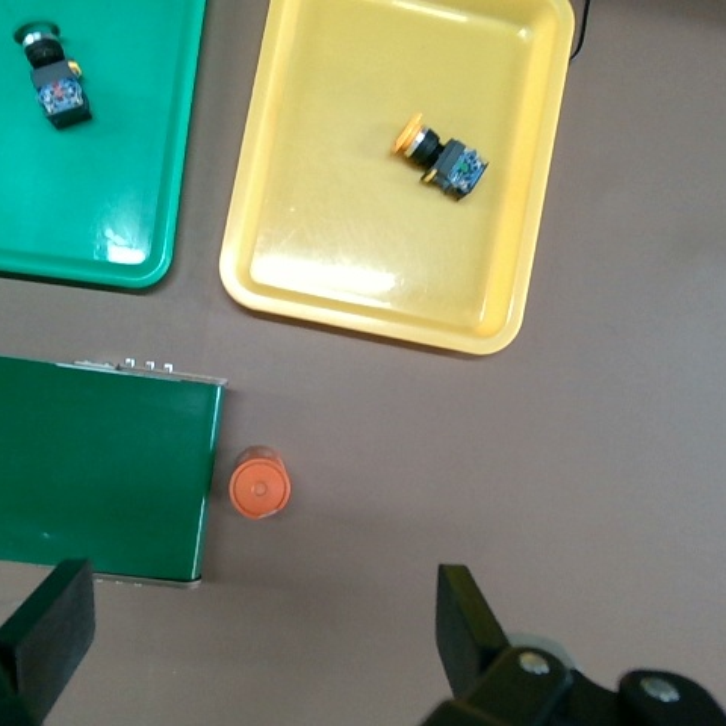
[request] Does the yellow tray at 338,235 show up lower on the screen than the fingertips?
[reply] no
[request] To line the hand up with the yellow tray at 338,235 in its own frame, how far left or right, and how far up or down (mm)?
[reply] 40 mm to the right / 133 mm up
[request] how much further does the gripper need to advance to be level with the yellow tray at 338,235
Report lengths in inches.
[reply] about 14.7 in
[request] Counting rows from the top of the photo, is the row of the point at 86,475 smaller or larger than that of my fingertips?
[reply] smaller
